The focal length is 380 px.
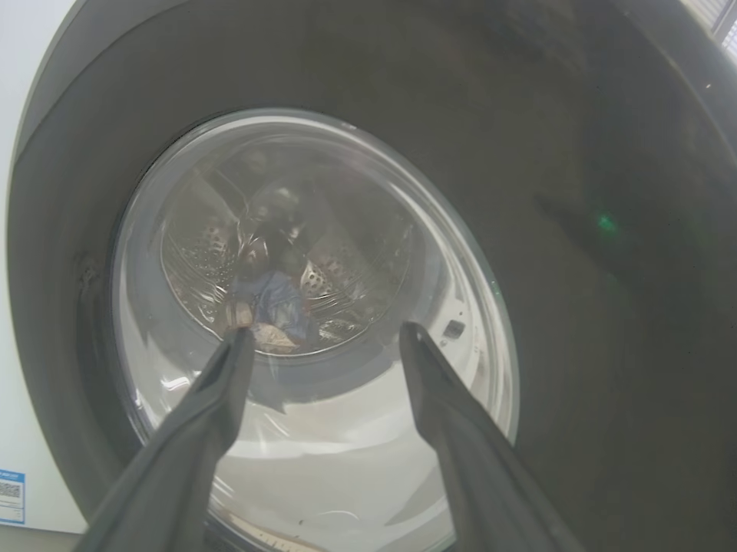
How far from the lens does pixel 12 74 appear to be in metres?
0.238

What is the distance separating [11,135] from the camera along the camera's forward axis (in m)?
0.251

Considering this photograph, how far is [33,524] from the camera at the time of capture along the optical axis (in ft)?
1.356

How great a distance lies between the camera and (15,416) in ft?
1.127

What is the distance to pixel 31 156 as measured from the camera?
227 millimetres

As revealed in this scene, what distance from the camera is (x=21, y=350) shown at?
284 millimetres

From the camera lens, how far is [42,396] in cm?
28.3

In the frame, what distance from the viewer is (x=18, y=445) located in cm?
35.9

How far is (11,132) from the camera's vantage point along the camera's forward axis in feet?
0.821
